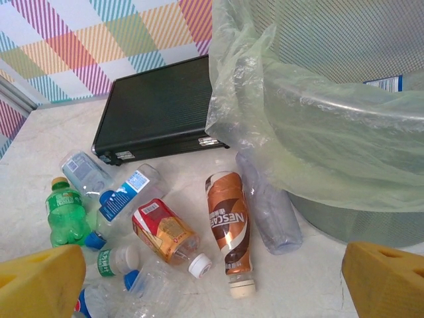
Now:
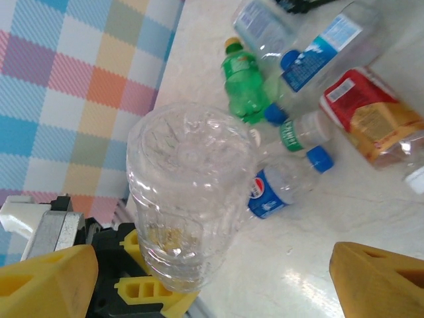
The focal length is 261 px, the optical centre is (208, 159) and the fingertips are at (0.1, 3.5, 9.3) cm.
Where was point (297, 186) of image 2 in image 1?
[111, 302]
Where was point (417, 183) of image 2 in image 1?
[194, 269]
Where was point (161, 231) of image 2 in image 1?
out of view
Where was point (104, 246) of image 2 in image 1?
out of view
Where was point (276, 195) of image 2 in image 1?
[89, 314]
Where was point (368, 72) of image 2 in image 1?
[163, 201]
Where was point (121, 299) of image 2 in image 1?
out of view
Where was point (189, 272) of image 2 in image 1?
out of view
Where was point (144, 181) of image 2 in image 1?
out of view
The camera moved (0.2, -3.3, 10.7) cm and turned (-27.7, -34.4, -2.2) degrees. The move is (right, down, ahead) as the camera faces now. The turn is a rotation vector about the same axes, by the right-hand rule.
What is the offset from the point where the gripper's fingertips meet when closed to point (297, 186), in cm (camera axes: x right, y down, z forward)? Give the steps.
In image 1: (111, 302)
Lens distortion: small
Without the rotation = (111, 302) rotated by (27.7, 34.4, 2.2) degrees = (276, 158)
Shift in y = 158 - 186 = -28 px
Pixels from centre = 158 - 159 = -1 px
Depth = (focal length · move down - pixels from centre · move ahead) / shift = (261 · (-3.3) - (-1) · 10.7) / (-28) = (-861.3 - (-10.7)) / (-28) = -850.6 / (-28) = 30.4 cm
Right of the camera = (x - centre x) · depth / focal length = (297 - 208) · 30.4 / 261 = 10.4 cm
Down from the camera = (y - centre y) · depth / focal length = (186 - 159) · 30.4 / 261 = 3.1 cm
Offset = (right, down, depth) - fingertips = (10.4, 3.1, 30.4) - (0.1, 3.5, 9.3) = (10.3, -0.4, 21.1) cm
Between the fingers? no
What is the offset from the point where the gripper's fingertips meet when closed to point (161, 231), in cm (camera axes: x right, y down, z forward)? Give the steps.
In image 1: out of view, so can't triangulate
Depth by eye ≈ 13.3 cm
Right of the camera = (x - centre x) · depth / focal length = (161 - 208) · 13.3 / 261 = -2.4 cm
Down from the camera = (y - centre y) · depth / focal length = (231 - 159) · 13.3 / 261 = 3.7 cm
Offset = (right, down, depth) - fingertips = (-2.4, 3.7, 13.3) - (0.1, 3.5, 9.3) = (-2.5, 0.2, 4.0) cm
Between the fingers? no
